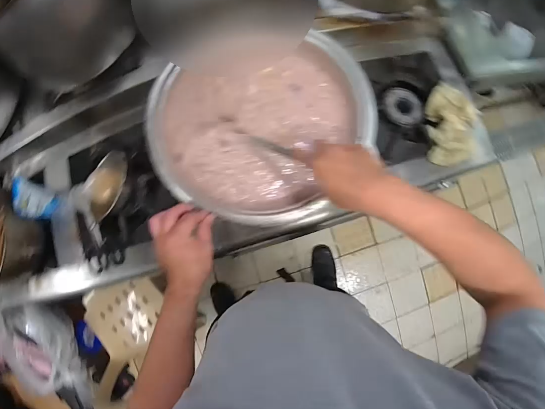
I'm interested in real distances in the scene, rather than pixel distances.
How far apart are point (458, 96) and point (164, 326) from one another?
0.918m

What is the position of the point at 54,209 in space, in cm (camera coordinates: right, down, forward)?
(-63.0, 1.1, 72.2)

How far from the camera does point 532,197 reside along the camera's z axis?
169.9 cm

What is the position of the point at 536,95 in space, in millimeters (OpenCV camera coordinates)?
(2200, -921, 1706)

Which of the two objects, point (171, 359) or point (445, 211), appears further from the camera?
point (171, 359)

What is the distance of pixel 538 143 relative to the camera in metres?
1.756

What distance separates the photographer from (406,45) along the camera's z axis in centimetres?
78.4

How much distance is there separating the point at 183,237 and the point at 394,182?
319 mm

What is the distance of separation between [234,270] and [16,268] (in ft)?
3.623

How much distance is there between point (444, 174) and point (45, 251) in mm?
1149

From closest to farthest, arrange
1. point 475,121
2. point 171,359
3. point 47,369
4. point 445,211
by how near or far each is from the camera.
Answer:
point 445,211
point 171,359
point 475,121
point 47,369

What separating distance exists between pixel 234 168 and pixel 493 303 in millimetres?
497

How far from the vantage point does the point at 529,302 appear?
27.1 cm

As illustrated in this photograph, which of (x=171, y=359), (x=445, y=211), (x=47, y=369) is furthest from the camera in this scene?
(x=47, y=369)

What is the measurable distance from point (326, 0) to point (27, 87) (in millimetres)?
894

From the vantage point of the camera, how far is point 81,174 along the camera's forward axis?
2.476 ft

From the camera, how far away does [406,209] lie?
0.348 m

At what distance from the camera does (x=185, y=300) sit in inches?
17.34

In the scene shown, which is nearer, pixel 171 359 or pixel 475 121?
pixel 171 359

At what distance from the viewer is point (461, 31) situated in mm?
767

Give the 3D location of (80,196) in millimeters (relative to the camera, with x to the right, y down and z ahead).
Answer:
(-466, -22, 639)

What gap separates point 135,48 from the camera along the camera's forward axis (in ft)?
2.127
